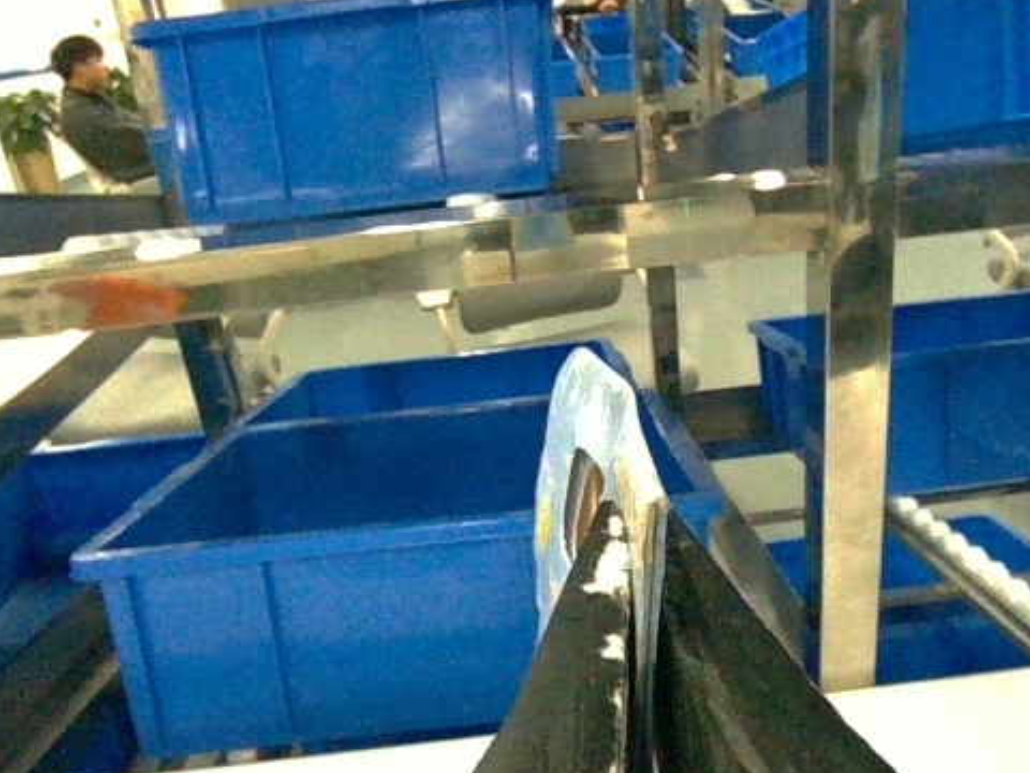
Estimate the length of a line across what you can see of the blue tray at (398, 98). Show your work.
Physical size ~ 31.7 cm
Edges: (171, 123), (551, 82)
Apparent size = sqrt((551 - 171)**2 + (123 - 82)**2) = 382 px
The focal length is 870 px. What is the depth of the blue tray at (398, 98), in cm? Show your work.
Distance from the camera = focal length * physical size / apparent size = 870 * 31.7 / 382 = 72.2 cm
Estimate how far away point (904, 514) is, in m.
0.950
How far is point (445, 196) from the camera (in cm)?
76.1
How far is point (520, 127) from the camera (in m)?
0.754
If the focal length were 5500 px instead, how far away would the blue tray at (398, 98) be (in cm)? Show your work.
Distance from the camera = focal length * physical size / apparent size = 5500 * 31.7 / 382 = 456.4 cm
